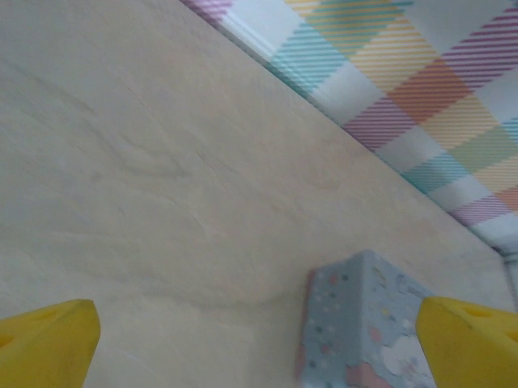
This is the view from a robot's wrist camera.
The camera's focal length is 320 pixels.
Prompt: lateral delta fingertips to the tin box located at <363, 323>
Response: right: 9 cm

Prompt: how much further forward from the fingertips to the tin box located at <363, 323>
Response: 12 cm

